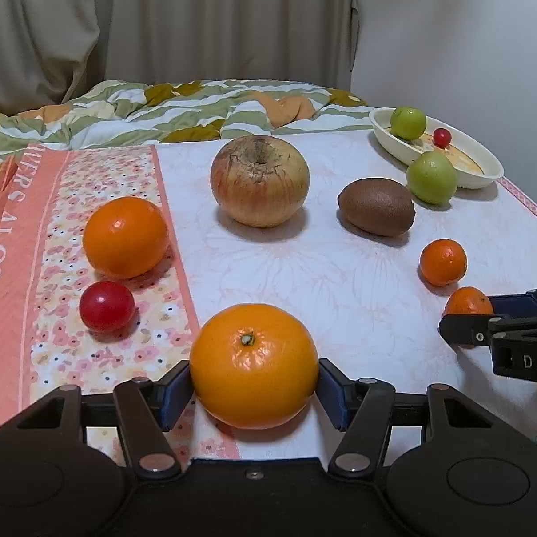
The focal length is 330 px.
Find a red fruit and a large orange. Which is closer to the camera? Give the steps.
Red fruit: at (107, 308), depth ~ 17.1 cm
Large orange: at (252, 358), depth ~ 12.5 cm
Comparison: 12.5 < 17.1
Closer to the camera: large orange
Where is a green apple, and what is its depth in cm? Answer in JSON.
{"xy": [430, 175], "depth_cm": 27.5}
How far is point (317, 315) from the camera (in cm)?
20.3
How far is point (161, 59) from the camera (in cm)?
111.8
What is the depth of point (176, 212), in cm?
26.1
